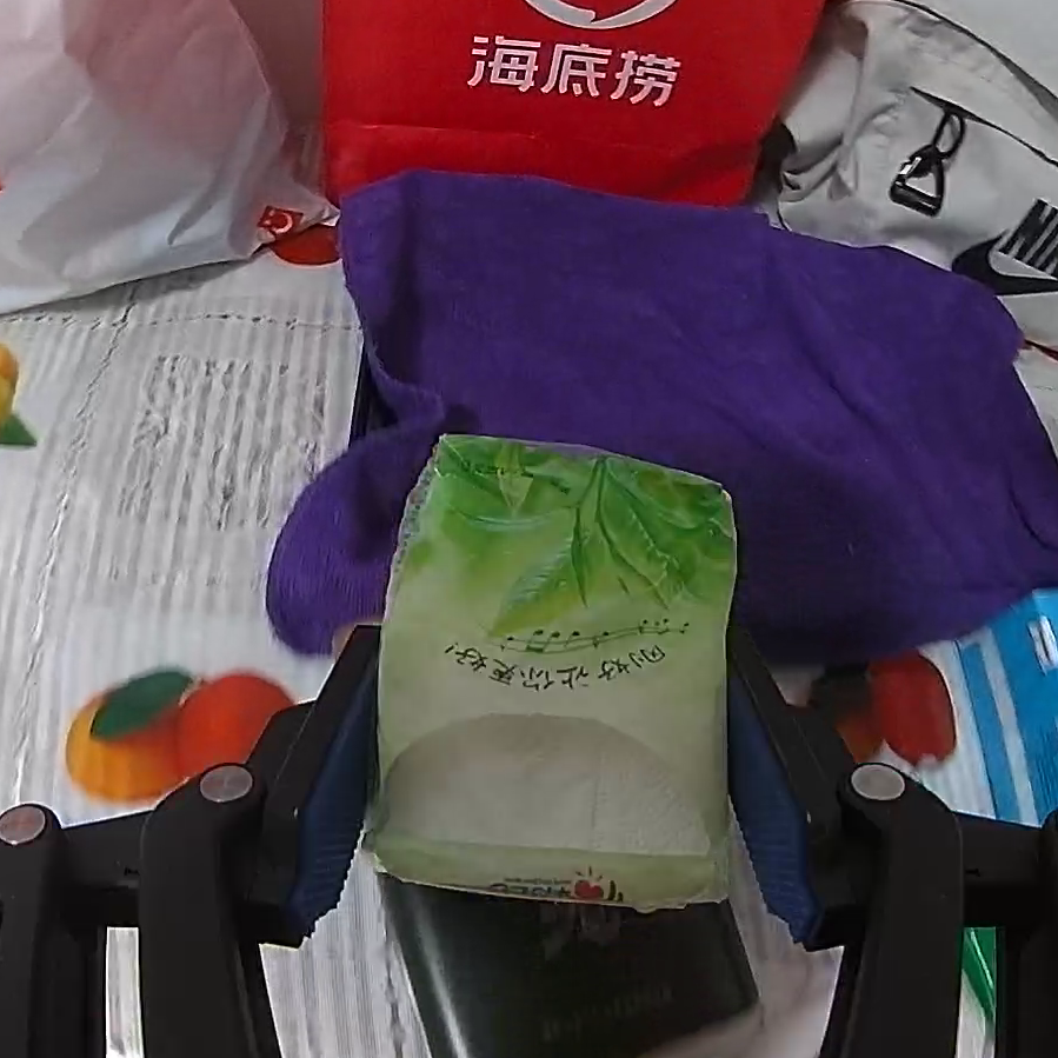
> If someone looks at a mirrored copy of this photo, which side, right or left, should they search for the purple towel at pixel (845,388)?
left
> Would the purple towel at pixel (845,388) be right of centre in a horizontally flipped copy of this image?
no
